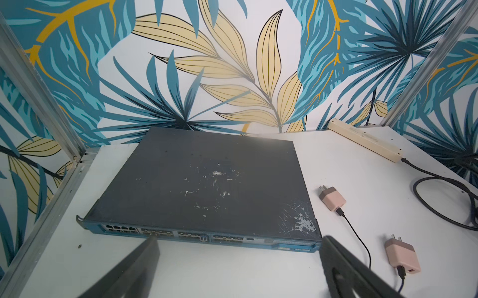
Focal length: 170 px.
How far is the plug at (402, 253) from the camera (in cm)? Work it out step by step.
Physical span ≈ 5.6 cm
Edges: (388, 260), (414, 249)
Apparent span = √((414 - 388)² + (260 - 249)²) = 28 px
Distance = focal length × physical span / apparent span = 170 × 5.6 / 28 = 34.0 cm
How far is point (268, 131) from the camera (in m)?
0.649
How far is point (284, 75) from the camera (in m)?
0.525
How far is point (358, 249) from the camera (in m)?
0.351
